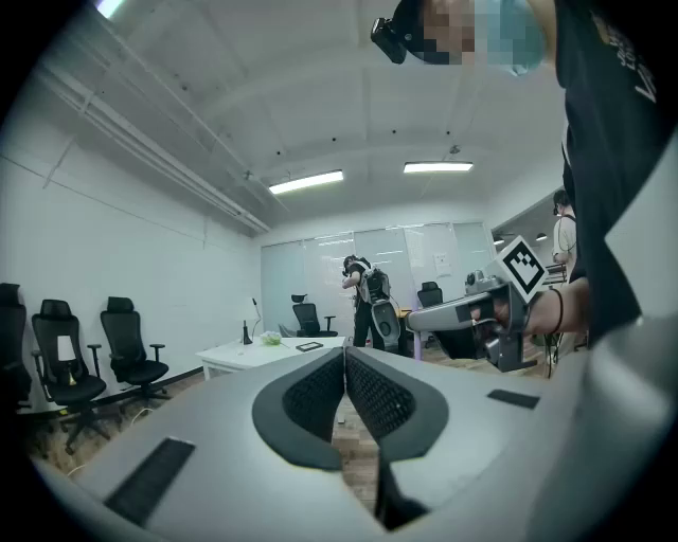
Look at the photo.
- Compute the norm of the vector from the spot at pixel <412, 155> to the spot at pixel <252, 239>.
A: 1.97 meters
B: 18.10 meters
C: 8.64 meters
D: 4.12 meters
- D
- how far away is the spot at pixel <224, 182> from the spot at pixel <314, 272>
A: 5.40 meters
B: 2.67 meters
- B
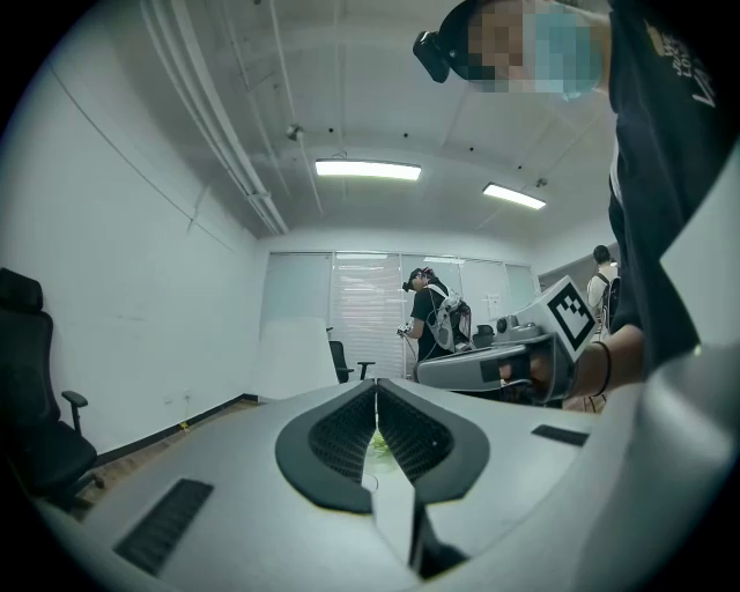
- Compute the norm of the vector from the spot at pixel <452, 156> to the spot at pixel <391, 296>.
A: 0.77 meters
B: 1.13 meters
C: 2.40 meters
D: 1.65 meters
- C
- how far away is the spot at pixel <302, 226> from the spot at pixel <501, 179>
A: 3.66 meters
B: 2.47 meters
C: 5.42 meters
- A
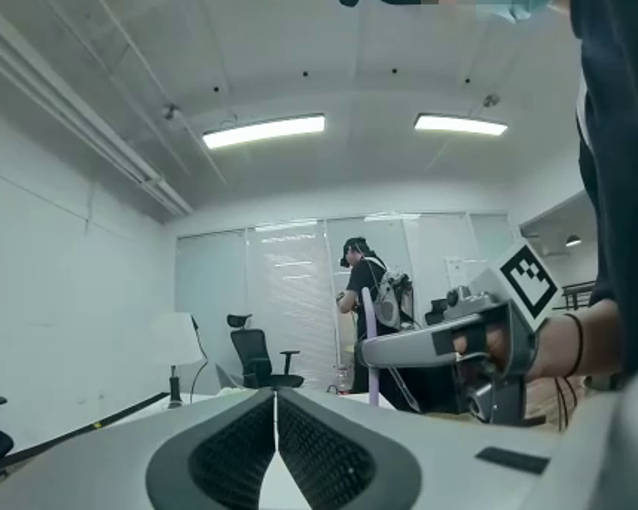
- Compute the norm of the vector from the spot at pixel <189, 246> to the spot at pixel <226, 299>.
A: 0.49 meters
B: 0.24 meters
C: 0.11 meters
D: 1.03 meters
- D
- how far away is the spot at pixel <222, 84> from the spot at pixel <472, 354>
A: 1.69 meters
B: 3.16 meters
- B
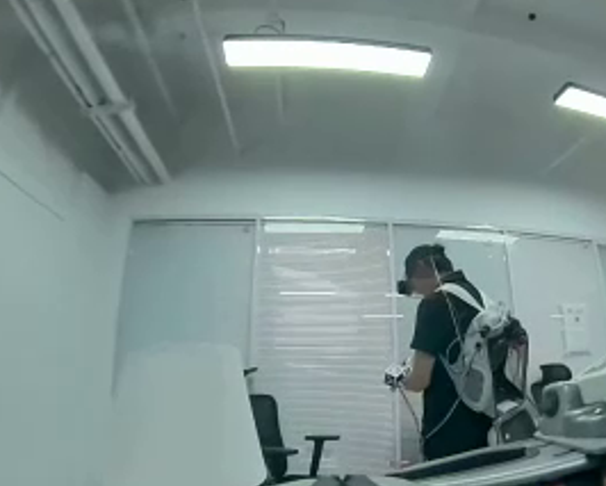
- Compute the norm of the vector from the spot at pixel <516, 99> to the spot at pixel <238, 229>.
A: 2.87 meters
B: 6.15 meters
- A
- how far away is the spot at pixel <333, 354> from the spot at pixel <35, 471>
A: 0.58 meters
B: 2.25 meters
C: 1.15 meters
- B
